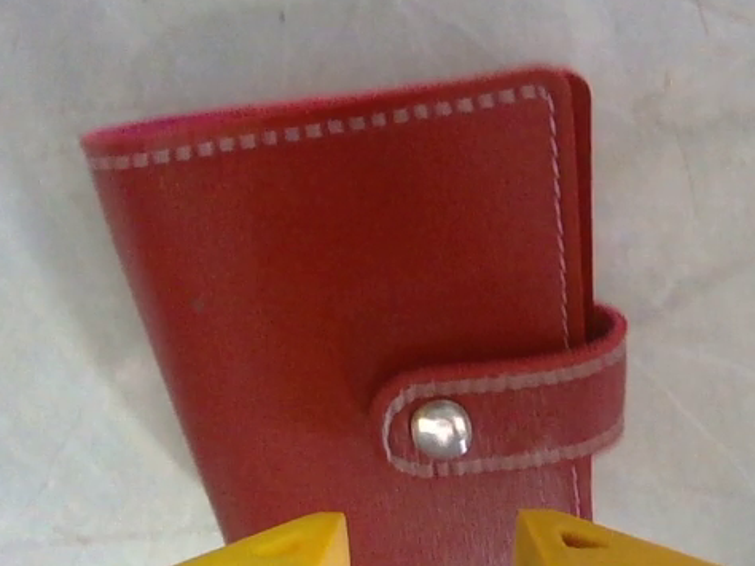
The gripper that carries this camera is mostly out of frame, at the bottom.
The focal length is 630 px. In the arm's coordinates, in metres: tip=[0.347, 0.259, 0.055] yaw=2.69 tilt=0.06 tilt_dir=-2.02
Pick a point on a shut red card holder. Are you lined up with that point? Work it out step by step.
Shut red card holder: pixel (346, 340)
Where the gripper would land: (429, 485)
Error right in the picture ≈ -0.012 m
Error up in the picture ≈ 0.025 m
Picture right, in the arm's axes = (cos(yaw), sin(yaw)) = (cos(2.69), sin(2.69)) = (-0.900, 0.436)
Picture up, in the arm's axes = (-sin(yaw), cos(yaw)) = (-0.436, -0.900)
Move = error right * picture right + error up * picture up = -0.012 * (-0.900, 0.436) + 0.025 * (-0.436, -0.900) = (0.000, -0.028) m
New position = tip + move = (0.347, 0.259) + (0.000, -0.028) = (0.347, 0.231) m
Distance to move = sqrt(0.000^2 + (-0.028)^2) = 0.028 m
Lined up (within 0.02 m)? 0.028 >= 0.02, so no
